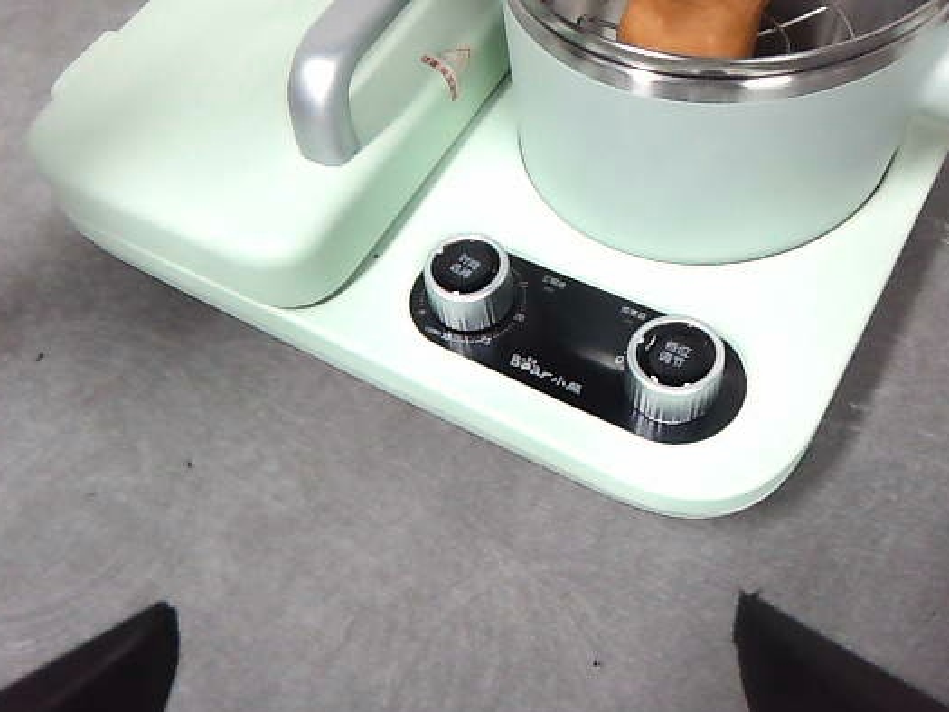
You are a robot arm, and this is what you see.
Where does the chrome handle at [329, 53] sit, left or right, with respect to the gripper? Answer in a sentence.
In the photo, the chrome handle at [329, 53] is found to the left of the gripper.
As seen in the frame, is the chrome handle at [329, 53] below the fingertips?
No.
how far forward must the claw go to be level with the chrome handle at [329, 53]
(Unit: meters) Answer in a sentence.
Looking down the gripper's axis, the fingertips are behind the chrome handle at [329, 53] by 0.224 m.
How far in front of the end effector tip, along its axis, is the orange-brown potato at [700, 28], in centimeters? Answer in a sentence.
The along-axis distance from the fingertips to the orange-brown potato at [700, 28] works out to 20.3 cm.
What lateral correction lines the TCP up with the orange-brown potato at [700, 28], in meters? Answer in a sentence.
The TCP must translate sideways to align with the orange-brown potato at [700, 28], by 0.082 m to the right.
